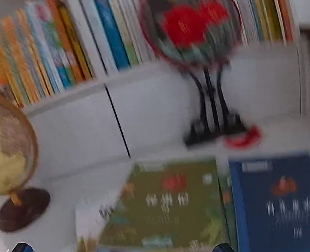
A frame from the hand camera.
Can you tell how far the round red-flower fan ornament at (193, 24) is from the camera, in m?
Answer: Roughly 0.429 meters from the viewpoint.
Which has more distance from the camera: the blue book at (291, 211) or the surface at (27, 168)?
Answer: The surface at (27, 168) is the more distant one.
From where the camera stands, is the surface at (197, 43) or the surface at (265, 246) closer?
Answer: Looks like the surface at (265, 246).
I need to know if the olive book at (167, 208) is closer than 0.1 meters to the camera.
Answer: no
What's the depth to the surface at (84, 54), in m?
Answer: Close to 0.494 meters.
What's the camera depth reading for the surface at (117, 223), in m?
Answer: Somewhere near 0.310 meters.
